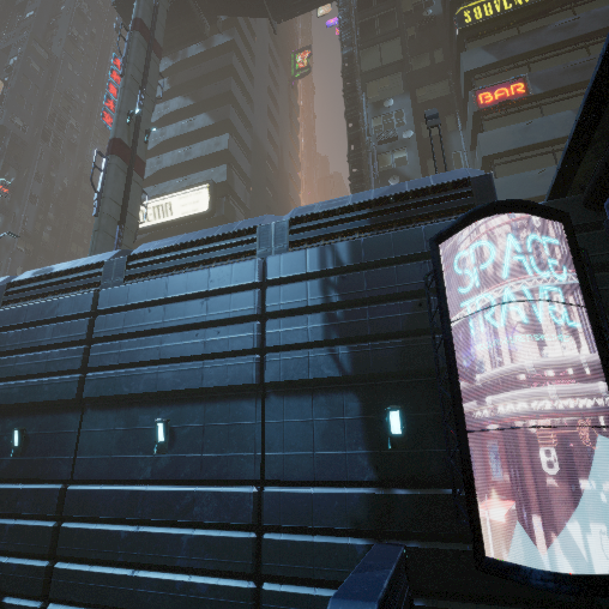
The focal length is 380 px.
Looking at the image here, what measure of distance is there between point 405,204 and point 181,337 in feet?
23.5

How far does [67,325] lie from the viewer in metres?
12.5

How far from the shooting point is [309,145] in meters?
72.7

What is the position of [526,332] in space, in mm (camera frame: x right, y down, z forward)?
(4670, 615, 8127)

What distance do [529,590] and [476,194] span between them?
8.41 m

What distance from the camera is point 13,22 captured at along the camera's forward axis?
195 feet

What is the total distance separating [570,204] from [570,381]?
387 cm

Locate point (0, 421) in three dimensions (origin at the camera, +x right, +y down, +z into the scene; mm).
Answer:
(-10048, 3883, 12300)

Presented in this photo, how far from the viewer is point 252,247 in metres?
11.6

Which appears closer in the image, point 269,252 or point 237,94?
point 269,252

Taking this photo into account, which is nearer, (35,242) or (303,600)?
(303,600)

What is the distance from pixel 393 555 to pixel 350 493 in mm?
1663

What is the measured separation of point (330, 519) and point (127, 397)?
21.7 feet

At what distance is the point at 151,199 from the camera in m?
30.4

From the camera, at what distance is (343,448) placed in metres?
8.46

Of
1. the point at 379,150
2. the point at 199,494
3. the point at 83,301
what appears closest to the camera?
the point at 199,494

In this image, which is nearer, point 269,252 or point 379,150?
point 269,252

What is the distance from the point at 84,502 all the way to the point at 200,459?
11.8ft

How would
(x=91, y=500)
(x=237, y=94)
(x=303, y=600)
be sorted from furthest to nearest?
(x=237, y=94) → (x=91, y=500) → (x=303, y=600)

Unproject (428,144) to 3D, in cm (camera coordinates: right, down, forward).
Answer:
(794, -1019, 2542)

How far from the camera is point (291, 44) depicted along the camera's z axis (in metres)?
54.4

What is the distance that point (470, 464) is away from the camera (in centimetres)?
699

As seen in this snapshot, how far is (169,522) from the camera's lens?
29.5 feet
